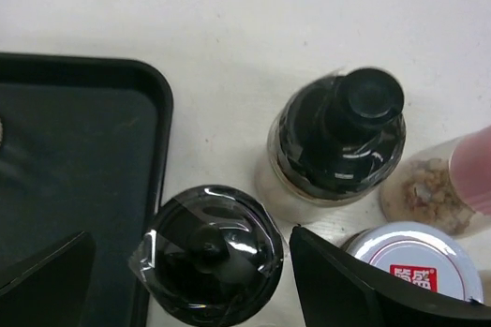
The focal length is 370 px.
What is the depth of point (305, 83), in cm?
29.1
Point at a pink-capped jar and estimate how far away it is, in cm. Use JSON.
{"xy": [446, 187], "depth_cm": 19.9}
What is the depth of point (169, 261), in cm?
15.4
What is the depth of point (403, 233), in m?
0.17
